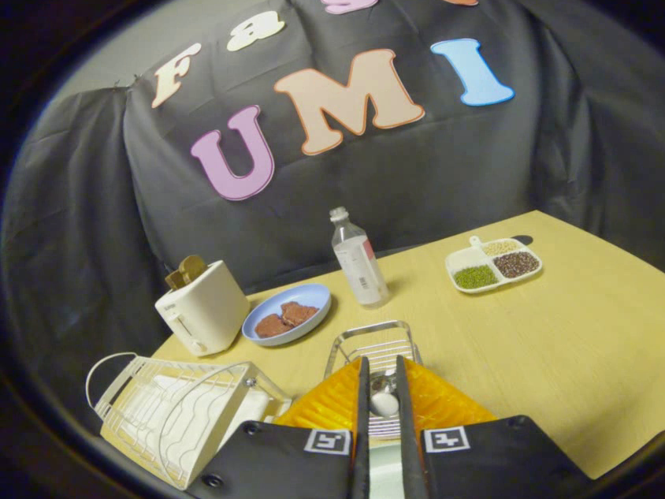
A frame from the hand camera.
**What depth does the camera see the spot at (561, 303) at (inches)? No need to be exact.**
9 inches

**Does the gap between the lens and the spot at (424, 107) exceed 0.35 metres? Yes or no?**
yes

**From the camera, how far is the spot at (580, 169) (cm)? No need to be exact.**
50 centimetres

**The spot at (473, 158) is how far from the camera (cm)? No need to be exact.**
61 centimetres

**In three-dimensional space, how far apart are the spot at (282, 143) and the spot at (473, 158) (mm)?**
568 millimetres

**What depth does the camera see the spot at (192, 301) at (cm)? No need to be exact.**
48 centimetres

